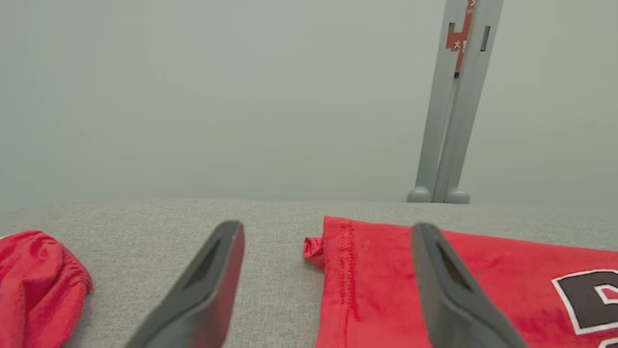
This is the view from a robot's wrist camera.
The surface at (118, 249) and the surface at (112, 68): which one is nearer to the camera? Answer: Going with the surface at (118, 249).
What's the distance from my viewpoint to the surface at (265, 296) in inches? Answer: The surface at (265, 296) sits about 10.4 inches away.
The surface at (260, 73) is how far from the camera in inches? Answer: Around 24.9 inches.
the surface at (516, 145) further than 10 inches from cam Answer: Yes.
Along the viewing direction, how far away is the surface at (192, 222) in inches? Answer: Roughly 14.0 inches.
